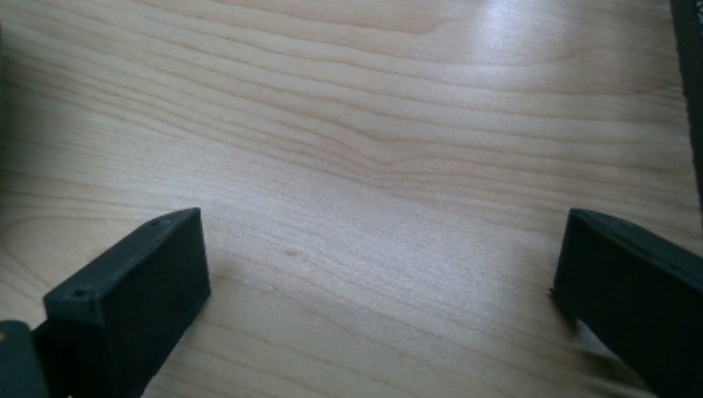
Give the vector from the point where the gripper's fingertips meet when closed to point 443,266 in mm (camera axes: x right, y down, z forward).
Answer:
(16, 12, -15)

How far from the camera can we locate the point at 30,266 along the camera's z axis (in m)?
0.099

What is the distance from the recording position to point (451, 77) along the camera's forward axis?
0.424ft

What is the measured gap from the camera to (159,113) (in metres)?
0.122

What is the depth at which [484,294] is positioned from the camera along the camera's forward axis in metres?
0.094

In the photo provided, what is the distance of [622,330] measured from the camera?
67 mm

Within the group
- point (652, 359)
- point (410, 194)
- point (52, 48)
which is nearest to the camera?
point (652, 359)

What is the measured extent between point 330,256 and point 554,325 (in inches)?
2.36

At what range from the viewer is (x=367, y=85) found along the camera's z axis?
0.418 ft

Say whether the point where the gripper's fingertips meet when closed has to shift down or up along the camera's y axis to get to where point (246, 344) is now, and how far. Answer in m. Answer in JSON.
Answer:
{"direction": "down", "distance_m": 0.030}

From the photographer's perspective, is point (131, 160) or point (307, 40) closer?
point (131, 160)

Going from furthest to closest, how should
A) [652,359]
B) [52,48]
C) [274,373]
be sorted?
[52,48] → [274,373] → [652,359]

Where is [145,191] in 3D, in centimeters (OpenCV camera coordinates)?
(-6.2, -0.2, 10.9)

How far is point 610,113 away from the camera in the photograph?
0.121 m

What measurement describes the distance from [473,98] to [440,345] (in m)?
0.082

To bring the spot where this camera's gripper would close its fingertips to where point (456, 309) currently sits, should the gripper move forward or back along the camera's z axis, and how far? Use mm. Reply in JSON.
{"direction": "back", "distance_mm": 20}

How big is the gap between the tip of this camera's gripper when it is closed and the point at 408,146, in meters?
0.025

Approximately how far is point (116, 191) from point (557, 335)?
13.0 centimetres

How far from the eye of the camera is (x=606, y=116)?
0.396 feet

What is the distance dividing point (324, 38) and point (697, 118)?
0.375 feet

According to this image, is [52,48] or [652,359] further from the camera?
[52,48]

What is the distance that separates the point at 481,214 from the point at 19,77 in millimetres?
168

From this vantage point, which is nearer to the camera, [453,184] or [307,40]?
[453,184]

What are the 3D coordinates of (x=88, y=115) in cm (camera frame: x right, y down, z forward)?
(-9.0, -2.9, 12.2)

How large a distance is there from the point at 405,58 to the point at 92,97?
0.113m

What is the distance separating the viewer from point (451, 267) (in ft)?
0.320

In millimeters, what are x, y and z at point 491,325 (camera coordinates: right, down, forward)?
(36, 32, 91)
